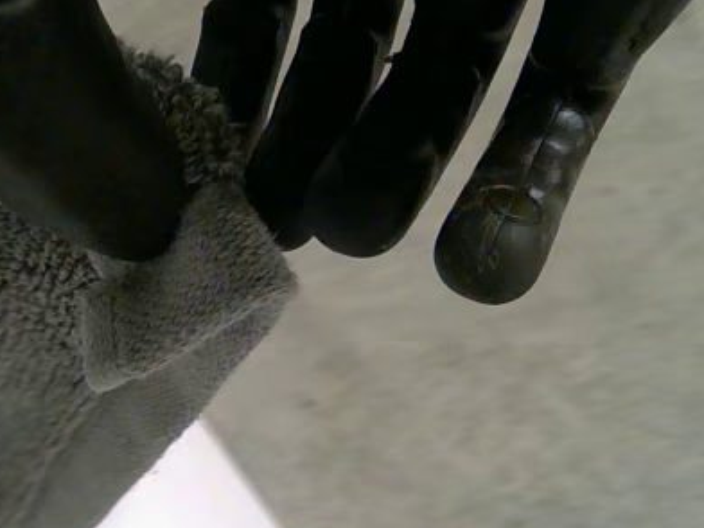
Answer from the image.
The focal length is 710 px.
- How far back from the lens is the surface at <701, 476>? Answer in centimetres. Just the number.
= 66.2
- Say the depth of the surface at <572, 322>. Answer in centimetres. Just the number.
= 66.3
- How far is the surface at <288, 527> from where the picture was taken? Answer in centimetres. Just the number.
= 73.0
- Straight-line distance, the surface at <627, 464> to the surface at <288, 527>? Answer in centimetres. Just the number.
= 33.7
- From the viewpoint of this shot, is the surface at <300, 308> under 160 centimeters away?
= Yes
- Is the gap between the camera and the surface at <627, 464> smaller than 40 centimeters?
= No
